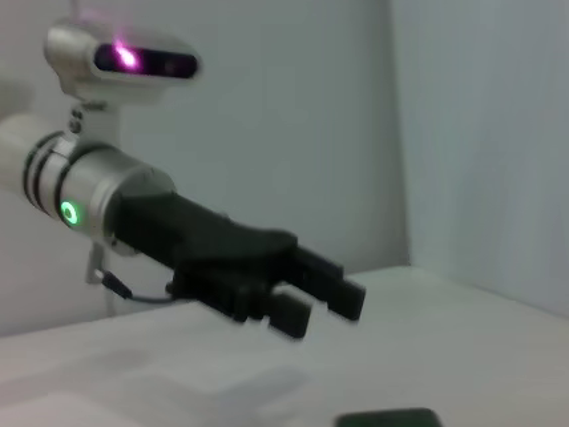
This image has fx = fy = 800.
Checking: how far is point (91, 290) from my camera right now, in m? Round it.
0.84 m.
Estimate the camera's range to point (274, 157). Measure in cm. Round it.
93 cm.
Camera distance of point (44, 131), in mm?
500 mm.
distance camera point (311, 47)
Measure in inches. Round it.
36 in.
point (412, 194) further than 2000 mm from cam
No.
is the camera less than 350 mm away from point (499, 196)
No.
